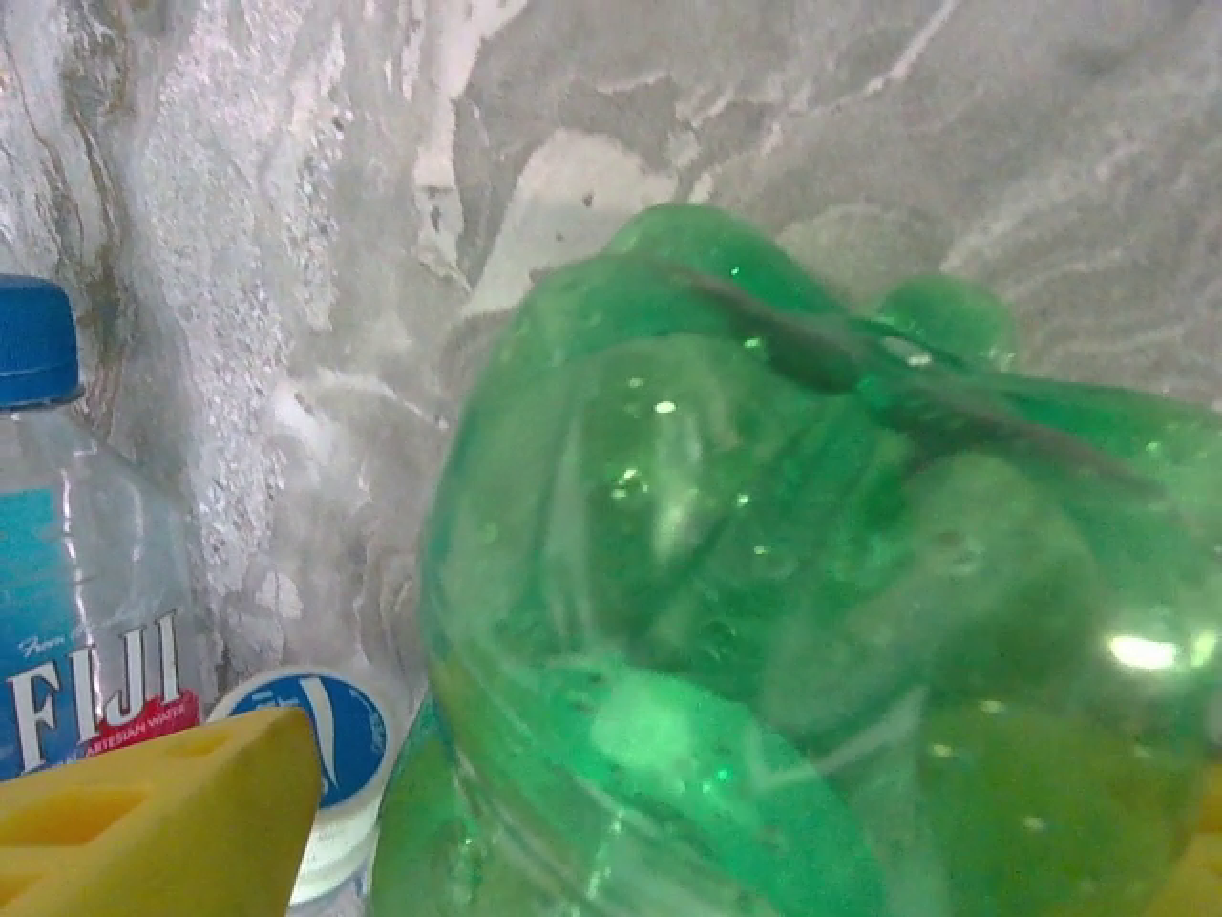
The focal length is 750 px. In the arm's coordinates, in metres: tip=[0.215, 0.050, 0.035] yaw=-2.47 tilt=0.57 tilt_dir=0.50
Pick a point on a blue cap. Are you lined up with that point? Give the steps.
Blue cap: pixel (41, 367)
Going straight down, the gripper lands at: (699, 653)
Gap right in the image ≈ -0.126 m
Gap up in the image ≈ 0.035 m
Image right, in the arm's axes = (cos(yaw), sin(yaw)) = (cos(-2.47), sin(-2.47)) = (-0.783, -0.622)
Image up, in the arm's axes = (-sin(yaw), cos(yaw)) = (0.622, -0.783)
Move = gap right · image right + gap up · image up = -0.126 · (-0.783, -0.622) + 0.035 · (0.622, -0.783) = (0.120, 0.051) m
New position = tip + move = (0.215, 0.050) + (0.120, 0.051) = (0.335, 0.101) m
Length of the move = √(0.120² + 0.051²) = 0.130 m
Lined up (within 0.02 m)? 0.130 ≥ 0.02, so no
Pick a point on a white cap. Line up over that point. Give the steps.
White cap: pixel (358, 746)
Going straight down, the gripper lands at: (699, 653)
Gap right in the image ≈ -0.069 m
Gap up in the image ≈ -0.038 m
Image right, in the arm's axes = (cos(yaw), sin(yaw)) = (cos(-2.47), sin(-2.47)) = (-0.783, -0.622)
Image up, in the arm's axes = (-sin(yaw), cos(yaw)) = (0.622, -0.783)
Move = gap right · image right + gap up · image up = -0.069 · (-0.783, -0.622) + (-0.038) · (0.622, -0.783) = (0.030, 0.073) m
New position = tip + move = (0.215, 0.050) + (0.030, 0.073) = (0.245, 0.123) m
Length of the move = √(0.030² + 0.073²) = 0.079 m
Lined up already (within 0.02 m)? 0.079 ≥ 0.02, so no
